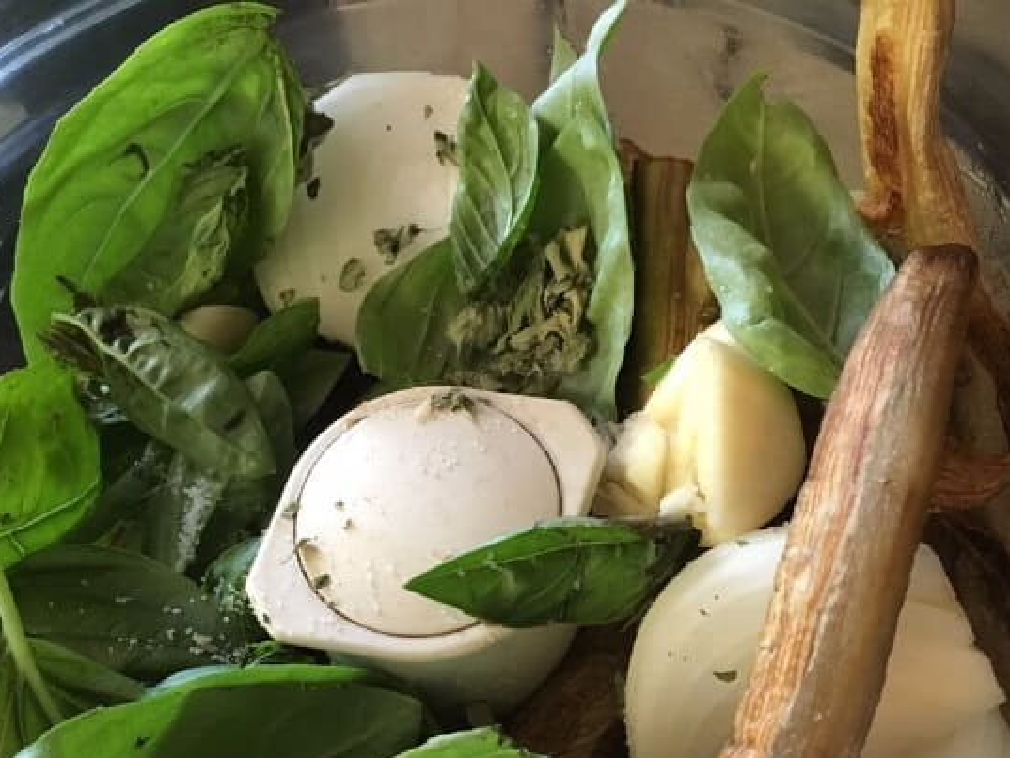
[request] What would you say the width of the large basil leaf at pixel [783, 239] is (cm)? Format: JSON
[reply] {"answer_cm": 2.4}
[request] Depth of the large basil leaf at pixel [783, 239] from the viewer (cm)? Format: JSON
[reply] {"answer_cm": 33.7}
